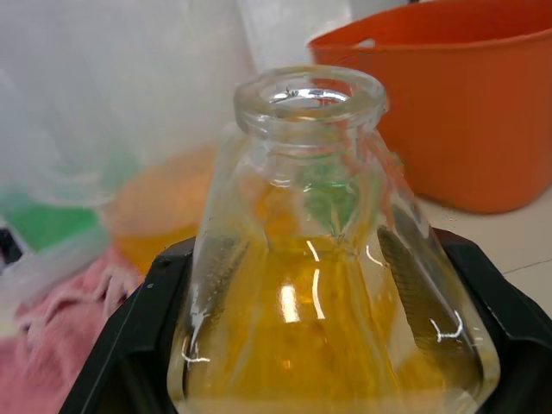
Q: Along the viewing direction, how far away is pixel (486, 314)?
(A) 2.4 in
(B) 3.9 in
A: A
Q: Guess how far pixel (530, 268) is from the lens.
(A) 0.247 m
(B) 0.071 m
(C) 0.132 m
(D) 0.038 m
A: A
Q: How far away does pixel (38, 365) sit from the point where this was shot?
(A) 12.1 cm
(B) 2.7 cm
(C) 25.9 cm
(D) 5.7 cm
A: C
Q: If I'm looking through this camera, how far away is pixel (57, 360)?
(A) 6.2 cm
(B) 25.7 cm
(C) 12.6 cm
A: B
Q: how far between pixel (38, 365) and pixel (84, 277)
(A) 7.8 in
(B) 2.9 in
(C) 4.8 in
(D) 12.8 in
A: B
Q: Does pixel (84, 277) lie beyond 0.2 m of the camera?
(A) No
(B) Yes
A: B
